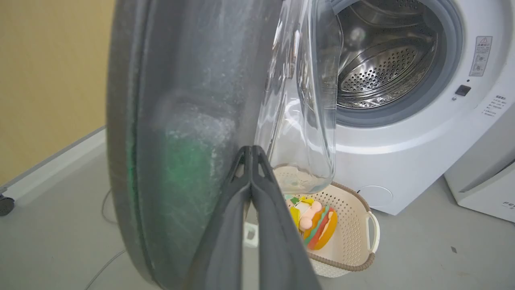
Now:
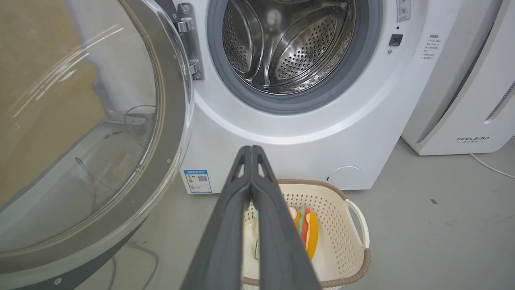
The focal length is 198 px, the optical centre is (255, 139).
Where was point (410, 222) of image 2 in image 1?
[422, 257]
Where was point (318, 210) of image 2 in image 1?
[340, 213]
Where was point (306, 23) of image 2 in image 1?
[387, 47]
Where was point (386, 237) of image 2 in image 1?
[394, 260]
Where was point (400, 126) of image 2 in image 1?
[443, 166]
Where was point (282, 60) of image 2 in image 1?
[352, 74]
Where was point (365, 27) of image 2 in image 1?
[437, 71]
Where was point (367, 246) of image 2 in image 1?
[373, 251]
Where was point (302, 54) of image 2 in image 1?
[373, 74]
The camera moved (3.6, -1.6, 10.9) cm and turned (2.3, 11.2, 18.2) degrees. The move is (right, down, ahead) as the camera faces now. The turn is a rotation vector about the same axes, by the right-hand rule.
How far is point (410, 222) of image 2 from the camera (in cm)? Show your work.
Same point in image 1: (422, 257)
Lens distortion: too large to triangulate
Depth by eye ≈ 58.2 cm
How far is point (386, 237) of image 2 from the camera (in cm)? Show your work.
Same point in image 1: (394, 260)
Lens distortion: too large to triangulate
Depth by eye ≈ 54.7 cm
